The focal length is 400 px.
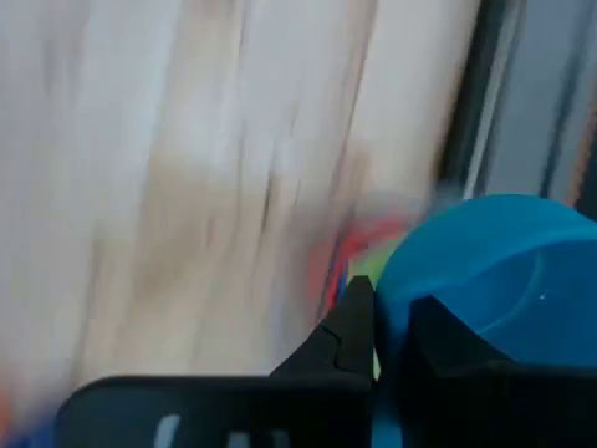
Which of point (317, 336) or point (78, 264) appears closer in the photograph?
point (317, 336)

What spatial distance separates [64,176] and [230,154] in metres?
0.095

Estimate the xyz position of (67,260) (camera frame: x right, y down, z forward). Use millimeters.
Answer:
(-130, 21, 240)

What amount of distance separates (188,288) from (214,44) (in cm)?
15.6

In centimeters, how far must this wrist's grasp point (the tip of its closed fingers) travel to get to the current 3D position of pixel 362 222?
21.6

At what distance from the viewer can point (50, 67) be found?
225mm

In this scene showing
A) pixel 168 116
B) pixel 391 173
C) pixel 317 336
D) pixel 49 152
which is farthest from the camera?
pixel 391 173

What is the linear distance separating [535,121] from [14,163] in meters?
0.439

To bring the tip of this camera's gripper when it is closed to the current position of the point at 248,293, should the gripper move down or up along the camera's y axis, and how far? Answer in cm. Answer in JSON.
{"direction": "down", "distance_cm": 3.0}

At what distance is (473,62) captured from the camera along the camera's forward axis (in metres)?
0.339

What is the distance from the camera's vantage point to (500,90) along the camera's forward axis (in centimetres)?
35.2

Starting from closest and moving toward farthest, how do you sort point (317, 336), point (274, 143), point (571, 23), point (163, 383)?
1. point (163, 383)
2. point (317, 336)
3. point (274, 143)
4. point (571, 23)

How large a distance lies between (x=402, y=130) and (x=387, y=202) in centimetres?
6.0

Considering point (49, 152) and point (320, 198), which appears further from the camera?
point (320, 198)

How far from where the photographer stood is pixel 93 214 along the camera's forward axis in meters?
0.243

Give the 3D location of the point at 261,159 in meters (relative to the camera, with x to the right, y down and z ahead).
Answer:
(-0.024, -0.044, 0.280)

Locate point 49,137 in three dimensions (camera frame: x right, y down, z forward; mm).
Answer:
(-134, -47, 229)

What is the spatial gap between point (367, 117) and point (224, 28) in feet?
0.393

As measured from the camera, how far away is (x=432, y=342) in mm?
67

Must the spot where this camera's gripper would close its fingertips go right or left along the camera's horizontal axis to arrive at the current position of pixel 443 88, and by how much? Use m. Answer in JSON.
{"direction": "right", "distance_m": 0.105}

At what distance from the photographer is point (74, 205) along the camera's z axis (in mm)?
238

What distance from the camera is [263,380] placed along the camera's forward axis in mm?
37

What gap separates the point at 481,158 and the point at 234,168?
220mm

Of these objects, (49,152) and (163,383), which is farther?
(49,152)

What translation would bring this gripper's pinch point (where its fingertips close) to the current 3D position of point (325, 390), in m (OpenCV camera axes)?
(-0.017, -0.004, -0.073)

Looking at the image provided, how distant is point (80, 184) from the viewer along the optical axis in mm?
238

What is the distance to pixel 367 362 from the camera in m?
0.063
